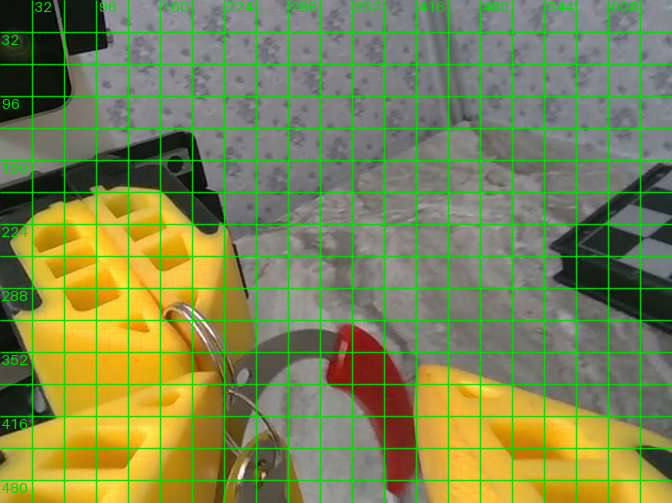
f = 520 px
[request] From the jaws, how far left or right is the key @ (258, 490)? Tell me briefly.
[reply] Should be 1.2 centimeters to the left.
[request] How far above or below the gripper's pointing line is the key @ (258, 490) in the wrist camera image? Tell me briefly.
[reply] Approximately 2.6 centimeters down.
